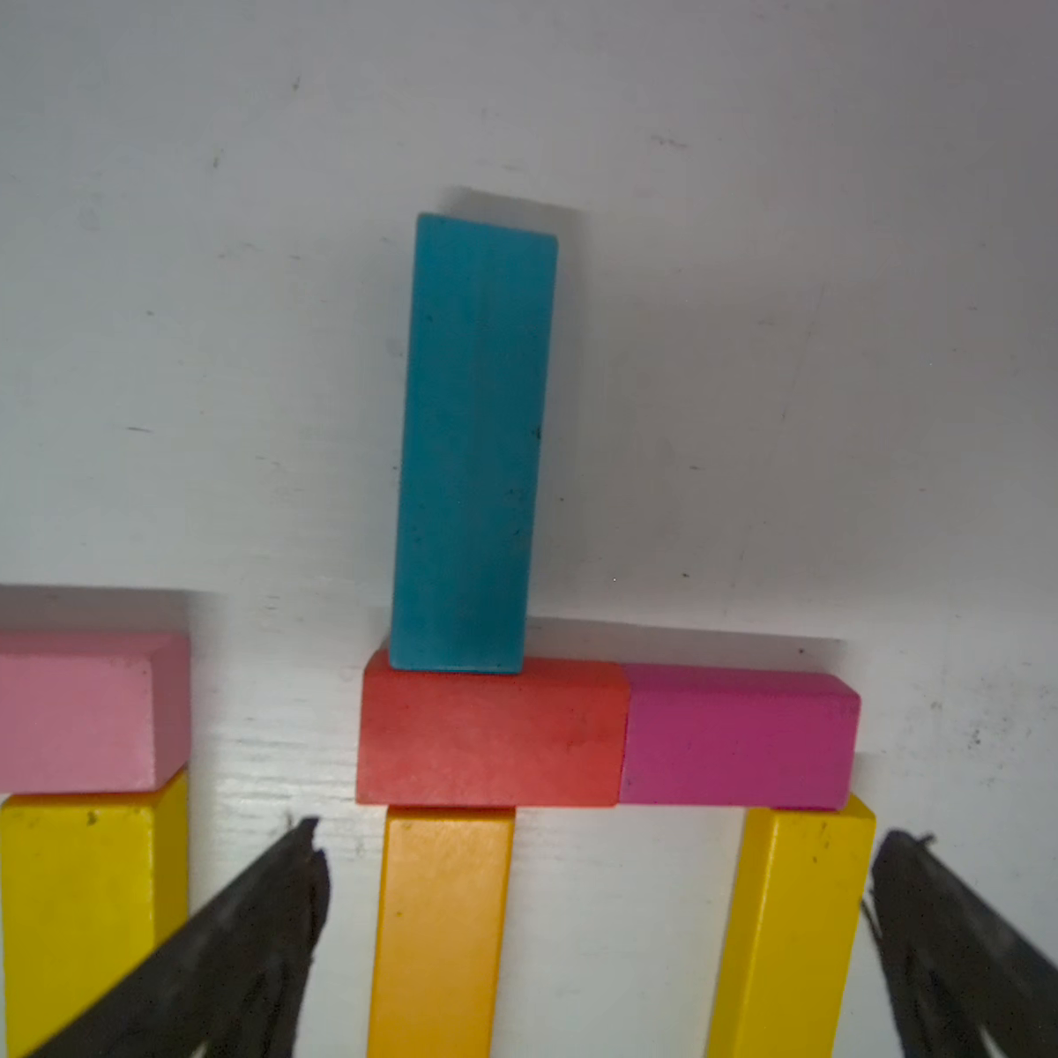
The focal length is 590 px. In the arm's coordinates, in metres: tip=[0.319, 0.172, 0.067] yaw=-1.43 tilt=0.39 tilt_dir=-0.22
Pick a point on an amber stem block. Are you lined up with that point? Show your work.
Amber stem block: pixel (438, 925)
Where the gripper would land: (552, 745)
Error right in the picture ≈ -0.027 m
Error up in the picture ≈ -0.040 m
Picture right, in the arm's axes = (cos(yaw), sin(yaw)) = (cos(-1.43), sin(-1.43)) = (0.140, -0.990)
Picture up, in the arm's axes = (-sin(yaw), cos(yaw)) = (0.990, 0.140)
Move = error right * picture right + error up * picture up = -0.027 * (0.140, -0.990) + (-0.040) * (0.990, 0.140) = (-0.043, 0.021) m
Goal = tip + move = (0.319, 0.172) + (-0.043, 0.021) = (0.276, 0.193) m
Distance to move = sqrt((-0.043)^2 + 0.021^2) = 0.048 m
Lined up (within 0.02 m)? 0.048 >= 0.02, so no
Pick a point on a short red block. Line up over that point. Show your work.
Short red block: pixel (468, 722)
Where the gripper would land: (552, 745)
Error right in the picture ≈ -0.019 m
Error up in the picture ≈ 0.006 m
Picture right, in the arm's axes = (cos(yaw), sin(yaw)) = (cos(-1.43), sin(-1.43)) = (0.140, -0.990)
Picture up, in the arm's axes = (-sin(yaw), cos(yaw)) = (0.990, 0.140)
Move = error right * picture right + error up * picture up = -0.019 * (0.140, -0.990) + 0.006 * (0.990, 0.140) = (0.003, 0.020) m
Goal = tip + move = (0.319, 0.172) + (0.003, 0.020) = (0.322, 0.192) m
Distance to move = sqrt(0.003^2 + 0.020^2) = 0.02022 m
Lined up before moving (within 0.02 m)? 0.02022 >= 0.02, so no
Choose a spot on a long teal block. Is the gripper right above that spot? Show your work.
Long teal block: pixel (471, 439)
Where the gripper would land: (552, 745)
Error right in the picture ≈ -0.018 m
Error up in the picture ≈ 0.064 m
Picture right, in the arm's axes = (cos(yaw), sin(yaw)) = (cos(-1.43), sin(-1.43)) = (0.140, -0.990)
Picture up, in the arm's axes = (-sin(yaw), cos(yaw)) = (0.990, 0.140)
Move = error right * picture right + error up * picture up = -0.018 * (0.140, -0.990) + 0.064 * (0.990, 0.140) = (0.061, 0.027) m
Goal = tip + move = (0.319, 0.172) + (0.061, 0.027) = (0.380, 0.199) m
Distance to move = sqrt(0.061^2 + 0.027^2) = 0.067 m
Lined up (within 0.02 m)? 0.067 >= 0.02, so no
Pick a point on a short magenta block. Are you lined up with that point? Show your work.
Short magenta block: pixel (736, 737)
Where the gripper would land: (552, 745)
Error right in the picture ≈ 0.044 m
Error up in the picture ≈ -0.001 m
Picture right, in the arm's axes = (cos(yaw), sin(yaw)) = (cos(-1.43), sin(-1.43)) = (0.140, -0.990)
Picture up, in the arm's axes = (-sin(yaw), cos(yaw)) = (0.990, 0.140)
Move = error right * picture right + error up * picture up = 0.044 * (0.140, -0.990) + (-0.001) * (0.990, 0.140) = (0.005, -0.044) m
Goal = tip + move = (0.319, 0.172) + (0.005, -0.044) = (0.324, 0.128) m
Distance to move = sqrt(0.005^2 + (-0.044)^2) = 0.044 m
Lined up (within 0.02 m)? 0.044 >= 0.02, so no
